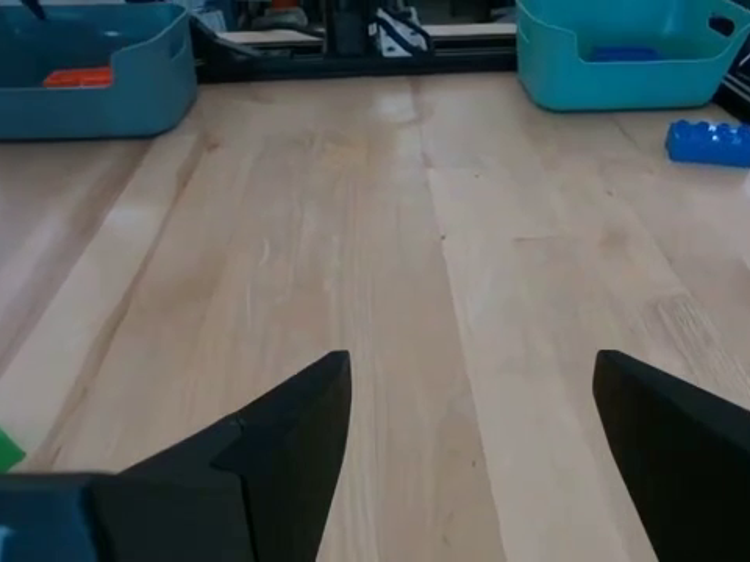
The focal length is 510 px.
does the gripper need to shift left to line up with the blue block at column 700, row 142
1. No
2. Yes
1
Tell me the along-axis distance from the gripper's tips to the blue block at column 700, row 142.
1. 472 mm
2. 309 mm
2
